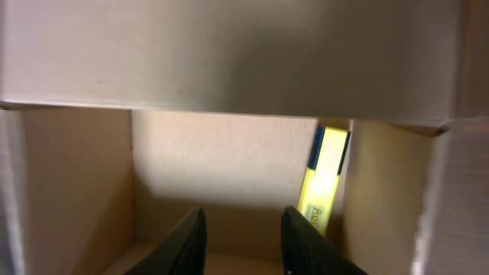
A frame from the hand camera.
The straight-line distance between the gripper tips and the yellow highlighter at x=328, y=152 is 0.111 m.
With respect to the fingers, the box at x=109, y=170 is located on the left.
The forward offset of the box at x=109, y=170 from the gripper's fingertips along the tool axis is 0.088 m.
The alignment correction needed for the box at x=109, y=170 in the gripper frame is 0.102 m to the left and 0.031 m down.
